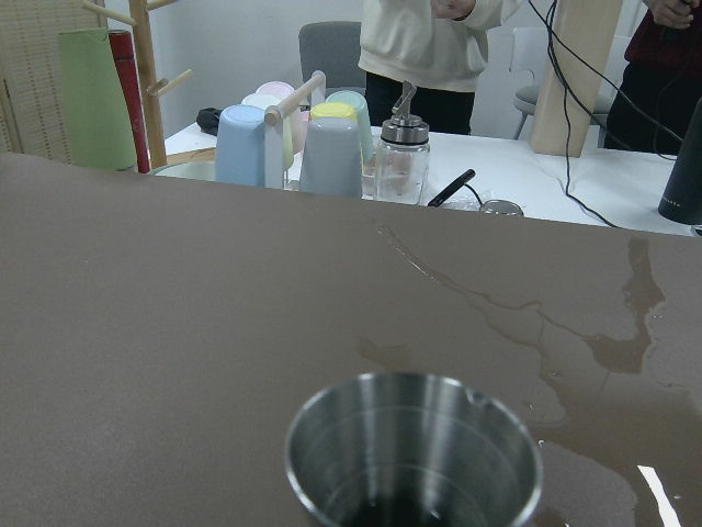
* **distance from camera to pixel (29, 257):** 38 cm
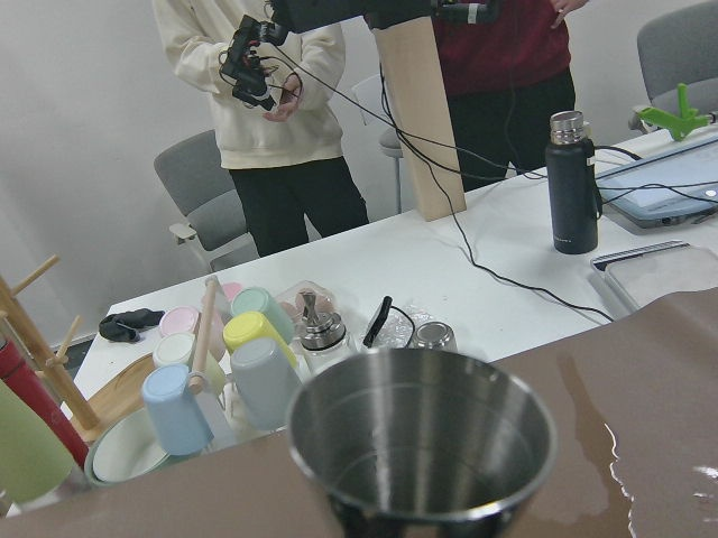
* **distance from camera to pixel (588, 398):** 47 cm
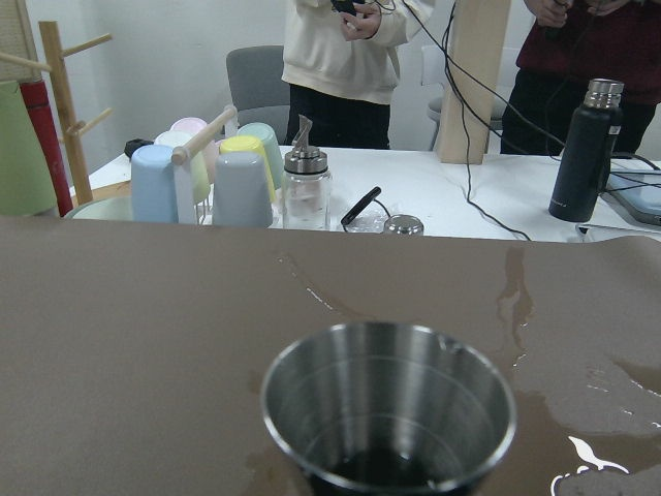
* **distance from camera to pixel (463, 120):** 104 cm
